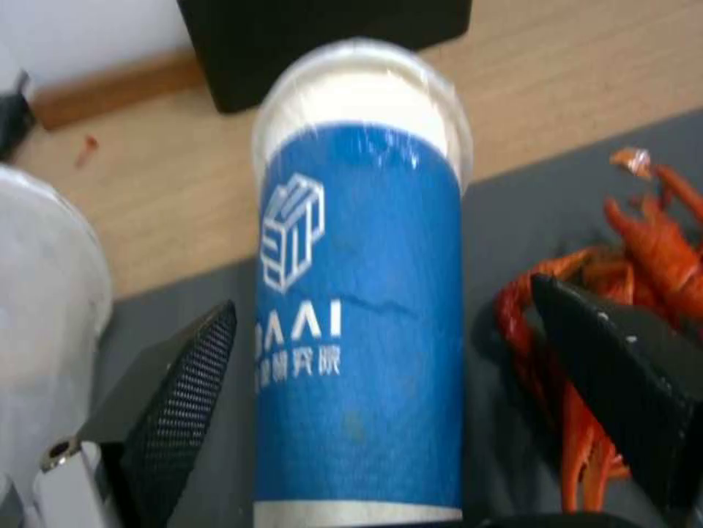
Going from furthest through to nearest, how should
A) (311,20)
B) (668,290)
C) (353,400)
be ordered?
(311,20) → (668,290) → (353,400)

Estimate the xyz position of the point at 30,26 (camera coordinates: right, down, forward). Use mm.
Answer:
(-268, -151, 296)

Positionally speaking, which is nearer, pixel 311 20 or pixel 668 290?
pixel 668 290

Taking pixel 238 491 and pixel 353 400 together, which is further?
pixel 238 491

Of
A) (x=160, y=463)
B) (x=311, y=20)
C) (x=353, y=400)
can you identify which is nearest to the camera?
(x=160, y=463)

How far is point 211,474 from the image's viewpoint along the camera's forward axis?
0.517ft

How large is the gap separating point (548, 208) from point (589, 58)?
15.6cm

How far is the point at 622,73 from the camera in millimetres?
271

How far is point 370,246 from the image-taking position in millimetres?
110

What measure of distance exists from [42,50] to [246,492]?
34.4cm

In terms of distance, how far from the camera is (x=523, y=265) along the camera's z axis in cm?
19.0

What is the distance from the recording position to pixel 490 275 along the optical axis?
0.190 meters

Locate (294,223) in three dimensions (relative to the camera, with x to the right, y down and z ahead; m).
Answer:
(-0.018, -0.011, 0.118)

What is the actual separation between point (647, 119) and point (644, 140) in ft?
0.065

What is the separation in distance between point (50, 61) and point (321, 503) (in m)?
0.382

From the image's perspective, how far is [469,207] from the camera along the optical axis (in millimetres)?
219

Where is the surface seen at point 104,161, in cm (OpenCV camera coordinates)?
(-22.4, -7.2, 32.2)

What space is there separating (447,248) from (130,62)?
33.2 cm

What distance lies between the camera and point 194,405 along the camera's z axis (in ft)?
0.303

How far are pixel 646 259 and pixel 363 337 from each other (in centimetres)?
12.2

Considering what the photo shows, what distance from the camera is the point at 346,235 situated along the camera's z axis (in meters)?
0.111

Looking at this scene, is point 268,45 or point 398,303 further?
point 268,45

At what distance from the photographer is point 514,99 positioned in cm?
27.6
